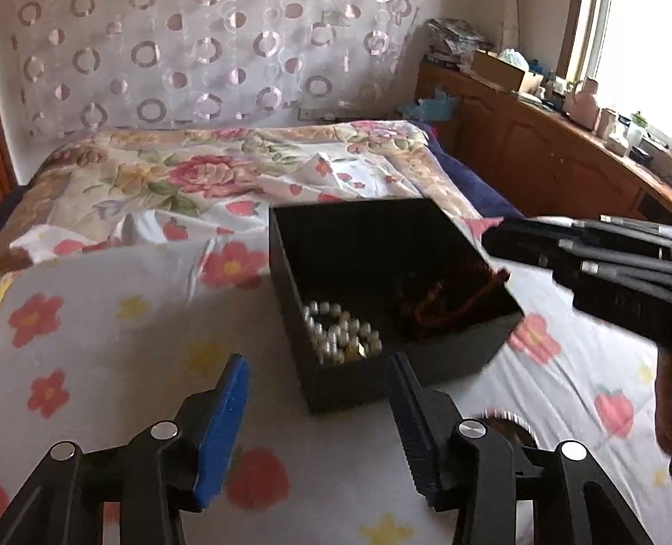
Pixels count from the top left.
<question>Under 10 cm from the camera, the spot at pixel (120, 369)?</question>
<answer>nope</answer>
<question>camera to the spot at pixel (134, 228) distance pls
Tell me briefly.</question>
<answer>Looks like 52.6 cm.</answer>
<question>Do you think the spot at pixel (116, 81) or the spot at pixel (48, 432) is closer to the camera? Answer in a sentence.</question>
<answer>That would be the spot at pixel (48, 432).</answer>
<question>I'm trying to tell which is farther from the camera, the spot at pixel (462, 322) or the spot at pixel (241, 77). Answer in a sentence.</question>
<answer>The farther one is the spot at pixel (241, 77).</answer>
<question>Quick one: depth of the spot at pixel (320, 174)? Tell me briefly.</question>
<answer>Around 93.1 cm.</answer>
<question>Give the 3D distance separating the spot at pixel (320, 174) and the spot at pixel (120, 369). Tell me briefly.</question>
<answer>Close to 81.5 cm.</answer>
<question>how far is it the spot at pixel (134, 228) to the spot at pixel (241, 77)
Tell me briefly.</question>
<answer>149.9 cm or so.</answer>
